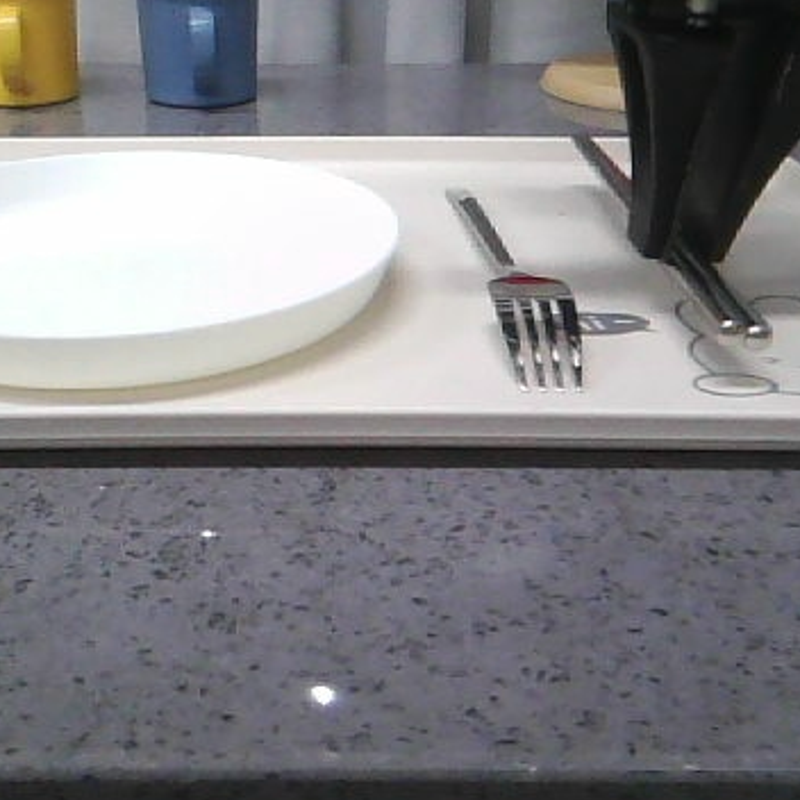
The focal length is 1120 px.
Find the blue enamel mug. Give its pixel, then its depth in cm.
(201, 30), 60.0 cm
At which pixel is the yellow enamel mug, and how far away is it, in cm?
(17, 30), 60.6 cm
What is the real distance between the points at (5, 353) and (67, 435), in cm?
3.4
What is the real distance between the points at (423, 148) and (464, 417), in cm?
26.5
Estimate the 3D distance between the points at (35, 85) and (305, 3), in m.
0.215
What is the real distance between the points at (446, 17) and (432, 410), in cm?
55.7
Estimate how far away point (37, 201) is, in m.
0.433
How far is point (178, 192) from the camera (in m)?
0.446
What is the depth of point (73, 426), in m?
0.262
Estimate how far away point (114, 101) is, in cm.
77.8
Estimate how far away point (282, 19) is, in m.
0.756
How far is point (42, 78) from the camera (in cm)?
63.0
